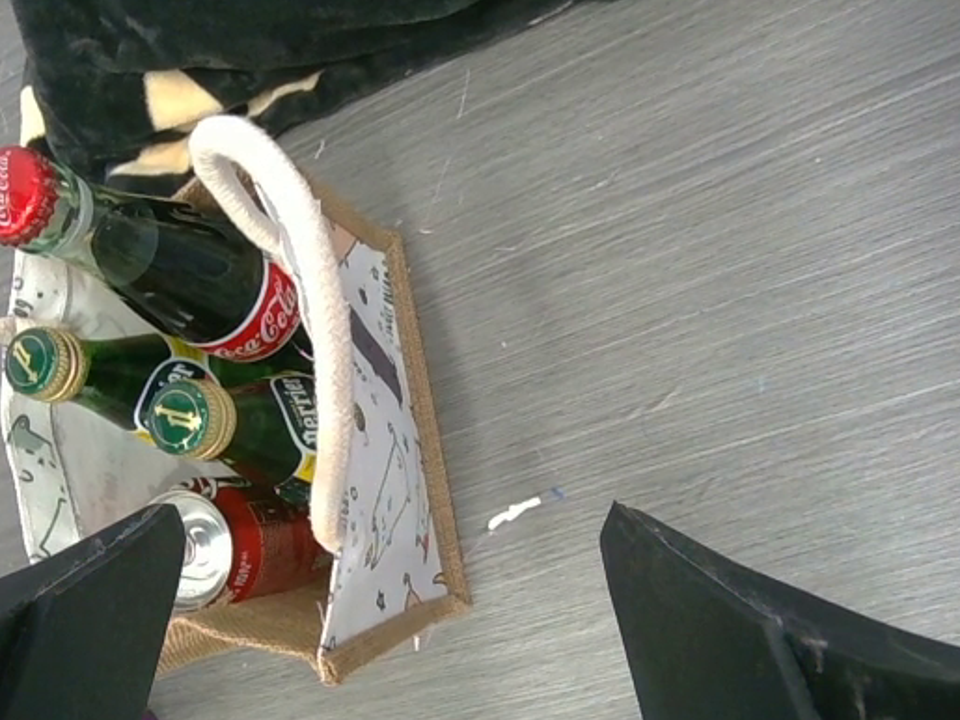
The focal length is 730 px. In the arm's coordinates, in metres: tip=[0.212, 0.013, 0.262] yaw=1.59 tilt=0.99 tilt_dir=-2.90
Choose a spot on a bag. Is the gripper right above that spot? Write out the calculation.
Bag: at (84, 474)
Spot straight below the gripper: (548, 503)
Error right in the image ~ -0.198 m
Error up in the image ~ 0.015 m
Image right, in the arm's axes = (cos(yaw), sin(yaw)) = (cos(1.59), sin(1.59)) = (-0.019, 1.000)
Image up, in the arm's axes = (-sin(yaw), cos(yaw)) = (-1.000, -0.019)
Move = error right * image right + error up * image up = -0.198 * (-0.019, 1.000) + 0.015 * (-1.000, -0.019) = (-0.011, -0.198) m
Goal = tip + move = (0.212, 0.013) + (-0.011, -0.198) = (0.201, -0.185) m
Distance to move = sqrt((-0.011)**2 + (-0.198)**2) = 0.198 m
Lined up (within 0.02 m)? 0.198 >= 0.02, so no
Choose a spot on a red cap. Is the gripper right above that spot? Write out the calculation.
Red cap: at (13, 185)
Spot straight below the gripper: (548, 503)
Error right in the image ~ -0.110 m
Error up in the image ~ 0.089 m
Image right, in the arm's axes = (cos(yaw), sin(yaw)) = (cos(1.59), sin(1.59)) = (-0.019, 1.000)
Image up, in the arm's axes = (-sin(yaw), cos(yaw)) = (-1.000, -0.019)
Move = error right * image right + error up * image up = -0.110 * (-0.019, 1.000) + 0.089 * (-1.000, -0.019) = (-0.087, -0.112) m
Goal = tip + move = (0.212, 0.013) + (-0.087, -0.112) = (0.125, -0.099) m
Distance to move = sqrt((-0.087)**2 + (-0.112)**2) = 0.142 m
Lined up (within 0.02 m)? 0.142 >= 0.02, so no
